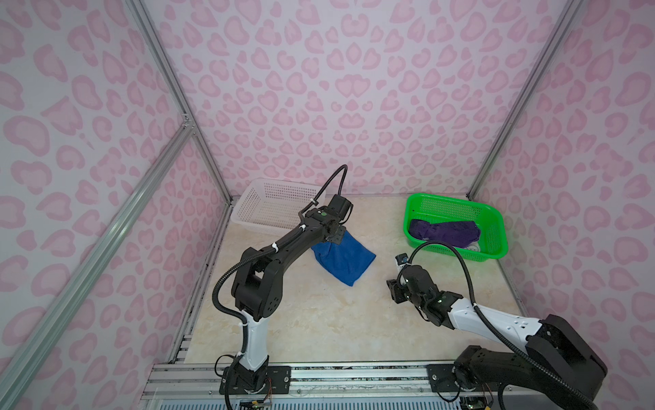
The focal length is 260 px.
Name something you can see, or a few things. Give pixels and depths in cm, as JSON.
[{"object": "left diagonal aluminium strut", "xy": [181, 135], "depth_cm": 88.1}]
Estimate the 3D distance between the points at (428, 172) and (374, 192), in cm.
26.7
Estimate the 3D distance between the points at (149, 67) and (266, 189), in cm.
57.4
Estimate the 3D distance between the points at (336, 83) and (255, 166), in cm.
50.1
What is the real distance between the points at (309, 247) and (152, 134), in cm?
61.9
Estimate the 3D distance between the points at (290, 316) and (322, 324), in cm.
11.3
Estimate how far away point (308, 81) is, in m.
0.876
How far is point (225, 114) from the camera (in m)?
0.955
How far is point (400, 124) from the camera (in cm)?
99.4
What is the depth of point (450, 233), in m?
1.043
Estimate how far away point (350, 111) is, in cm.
95.2
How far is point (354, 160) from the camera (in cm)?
111.4
